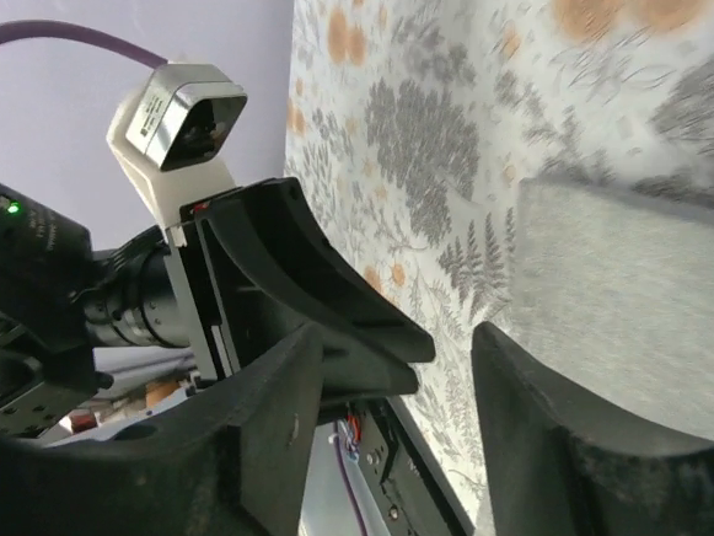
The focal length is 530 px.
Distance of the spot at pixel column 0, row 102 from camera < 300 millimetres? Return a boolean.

False

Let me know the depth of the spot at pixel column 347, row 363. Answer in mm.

236 millimetres.

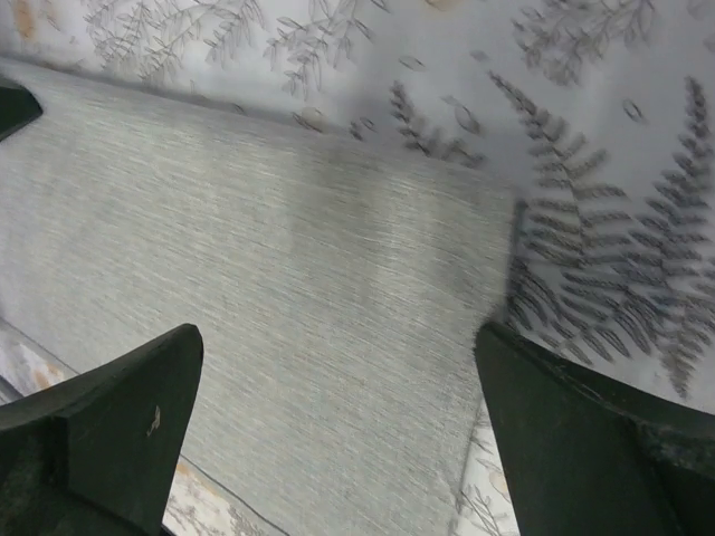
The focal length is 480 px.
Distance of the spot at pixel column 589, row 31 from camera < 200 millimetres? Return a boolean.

True

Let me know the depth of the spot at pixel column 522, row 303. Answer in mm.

143 millimetres.

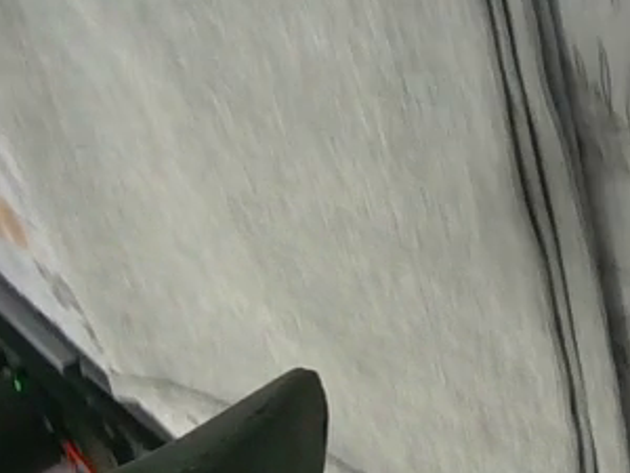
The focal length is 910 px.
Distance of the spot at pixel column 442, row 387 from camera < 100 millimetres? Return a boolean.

False

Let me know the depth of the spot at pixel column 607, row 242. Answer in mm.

151 millimetres.

